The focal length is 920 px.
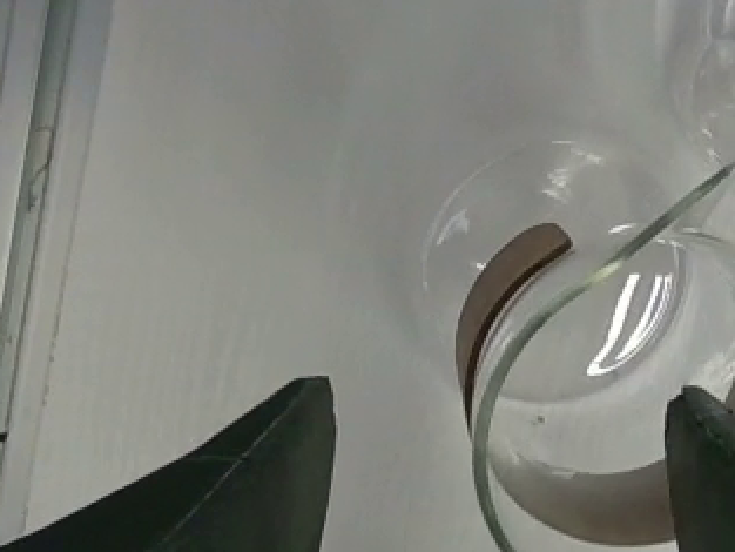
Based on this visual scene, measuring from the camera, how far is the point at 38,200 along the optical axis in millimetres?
286

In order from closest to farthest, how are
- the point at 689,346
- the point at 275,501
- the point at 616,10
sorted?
the point at 275,501 < the point at 616,10 < the point at 689,346

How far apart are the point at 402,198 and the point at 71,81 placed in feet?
0.33

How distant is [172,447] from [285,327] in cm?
5.3

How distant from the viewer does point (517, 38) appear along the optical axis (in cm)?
26.3

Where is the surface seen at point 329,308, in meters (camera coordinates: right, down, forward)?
(-0.011, 0.010, 0.283)

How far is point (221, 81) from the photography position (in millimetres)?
269

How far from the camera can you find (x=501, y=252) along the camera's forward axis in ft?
0.91

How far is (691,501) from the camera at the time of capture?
0.12 meters

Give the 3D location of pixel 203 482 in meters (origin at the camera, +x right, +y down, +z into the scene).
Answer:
(-0.018, 0.023, 0.103)

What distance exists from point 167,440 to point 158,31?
0.404ft

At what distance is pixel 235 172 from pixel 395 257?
2.07 inches

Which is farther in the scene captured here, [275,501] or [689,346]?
[689,346]

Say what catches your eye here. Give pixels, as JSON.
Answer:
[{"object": "glass carafe", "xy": [607, 409]}]

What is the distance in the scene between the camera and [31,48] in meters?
0.28

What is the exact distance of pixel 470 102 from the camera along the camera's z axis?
0.878 ft

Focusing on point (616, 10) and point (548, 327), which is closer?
point (616, 10)

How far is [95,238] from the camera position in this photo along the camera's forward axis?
0.28m
